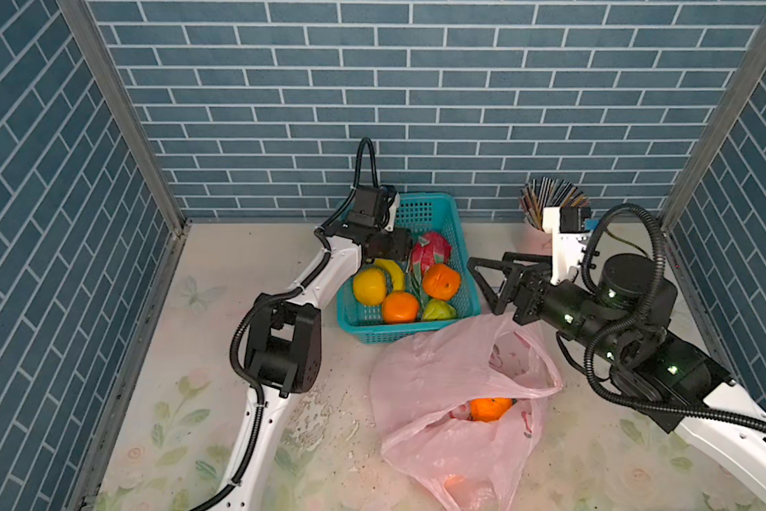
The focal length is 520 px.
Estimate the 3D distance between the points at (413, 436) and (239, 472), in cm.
24.9
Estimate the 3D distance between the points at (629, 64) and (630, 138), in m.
0.182
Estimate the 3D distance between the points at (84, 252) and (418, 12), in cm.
72.1
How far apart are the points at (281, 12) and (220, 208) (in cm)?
52.0
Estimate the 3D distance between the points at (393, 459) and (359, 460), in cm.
12.0
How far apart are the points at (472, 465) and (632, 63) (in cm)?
77.8
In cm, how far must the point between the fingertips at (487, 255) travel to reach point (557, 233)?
10.8
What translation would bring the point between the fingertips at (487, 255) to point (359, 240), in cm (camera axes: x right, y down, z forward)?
-18.2, -2.8, 17.1
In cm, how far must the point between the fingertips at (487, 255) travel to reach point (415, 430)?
29.6
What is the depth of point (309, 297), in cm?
72.2
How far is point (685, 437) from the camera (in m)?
0.496
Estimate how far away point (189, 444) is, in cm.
89.2
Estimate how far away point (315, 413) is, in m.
0.928
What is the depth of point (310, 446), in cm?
89.0
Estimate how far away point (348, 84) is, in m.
0.997
